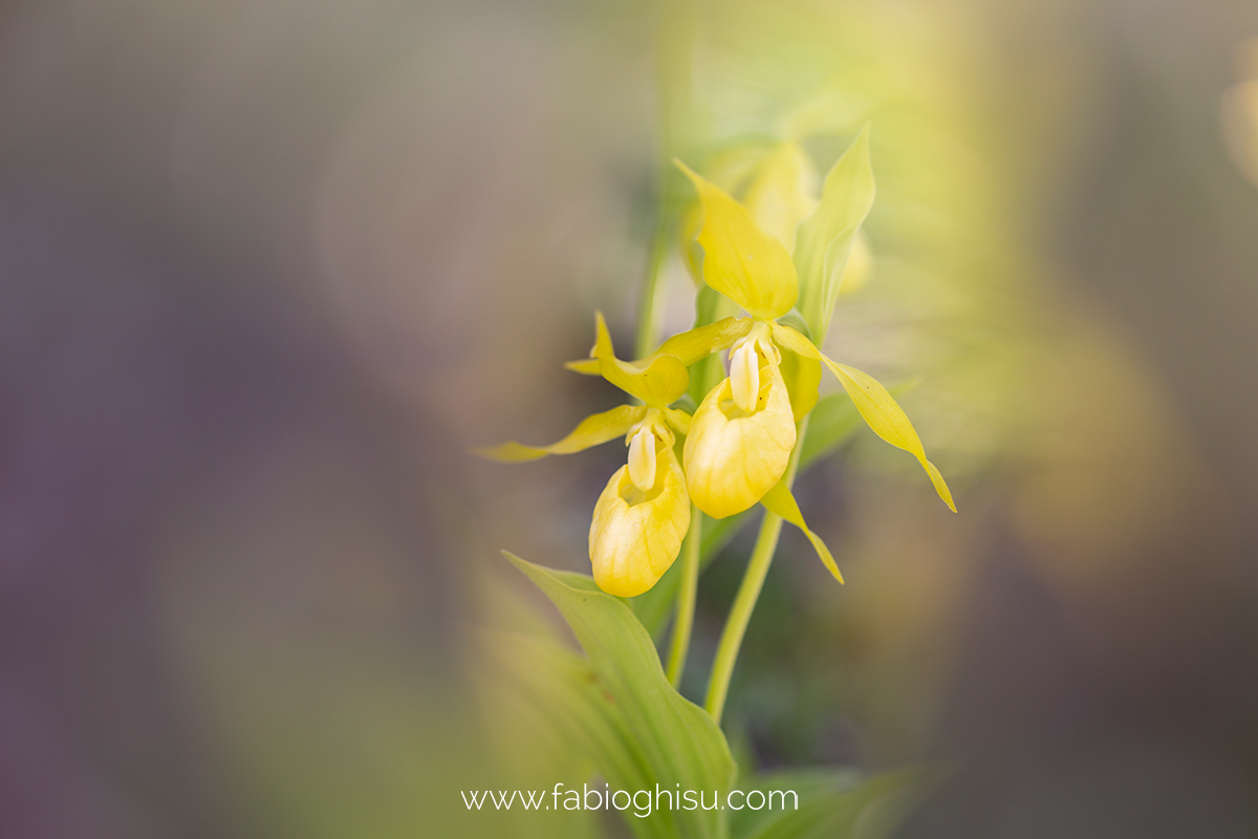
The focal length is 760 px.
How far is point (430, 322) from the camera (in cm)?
19.7
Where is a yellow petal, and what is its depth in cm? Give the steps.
Pixel: (869, 407)
Opposite edges: (776, 323), (955, 504)
Span in the image = √((955 - 776)² + (504 - 323)²) = 255 px
Real span ≈ 4.9 cm
Distance = focal length · real span / span in the image = 760 · 4.9 / 255 = 14.6 cm
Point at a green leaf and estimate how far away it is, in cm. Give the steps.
Pixel: (832, 232)
Opposite edges: (812, 335), (866, 126)
Span in the image = √((866 - 812)² + (335 - 126)²) = 216 px
Real span ≈ 4.4 cm
Distance = focal length · real span / span in the image = 760 · 4.4 / 216 = 15.5 cm
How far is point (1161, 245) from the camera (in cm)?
20.4
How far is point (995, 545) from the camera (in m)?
0.218
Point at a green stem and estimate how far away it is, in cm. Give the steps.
Pixel: (747, 593)
Opposite edges: (710, 713), (805, 416)
Span in the image = √((805 - 710)² + (713 - 416)²) = 312 px
Real span ≈ 7.1 cm
Distance = focal length · real span / span in the image = 760 · 7.1 / 312 = 17.3 cm
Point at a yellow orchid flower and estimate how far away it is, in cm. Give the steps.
Pixel: (766, 301)
Opposite edges: (740, 202), (774, 481)
Span in the image = √((774 - 740)² + (481 - 202)²) = 281 px
Real span ≈ 5.2 cm
Distance = focal length · real span / span in the image = 760 · 5.2 / 281 = 14.1 cm
